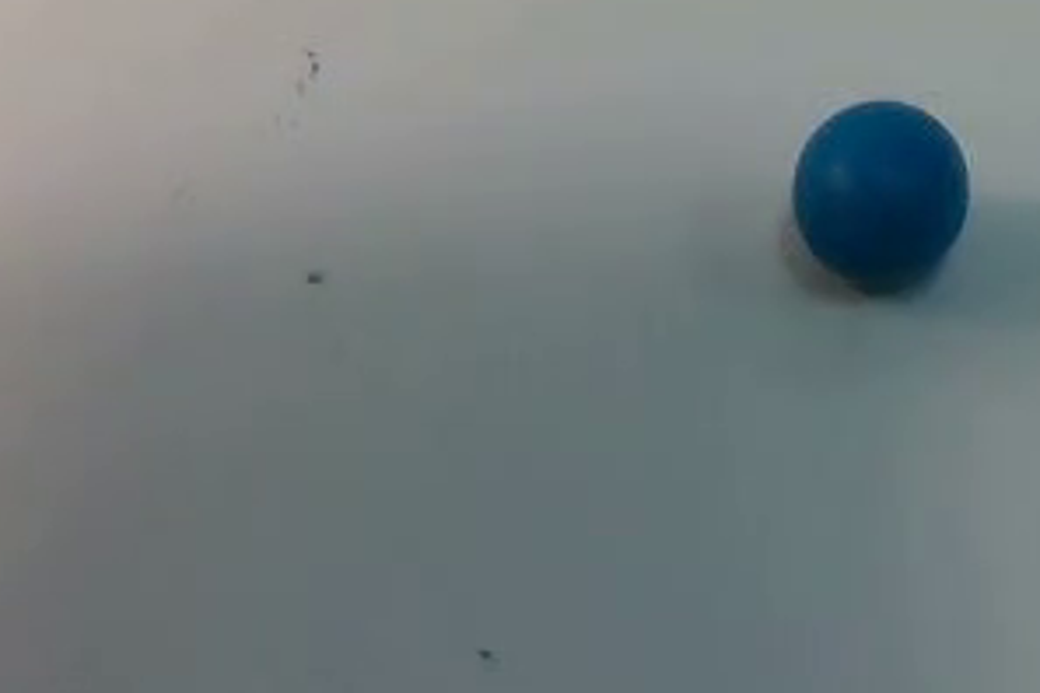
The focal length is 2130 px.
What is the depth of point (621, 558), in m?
0.451
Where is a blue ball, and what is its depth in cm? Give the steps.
Location: (884, 166)
Edges: (831, 266), (930, 118)
Span in pixels = √((930 − 831)² + (266 − 118)²) = 178 px
Physical span ≈ 4.0 cm
Distance from the camera = focal length × physical span ÷ span in pixels = 2130 × 4.0 ÷ 178 = 47.9 cm
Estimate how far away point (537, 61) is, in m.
0.548
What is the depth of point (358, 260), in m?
0.503
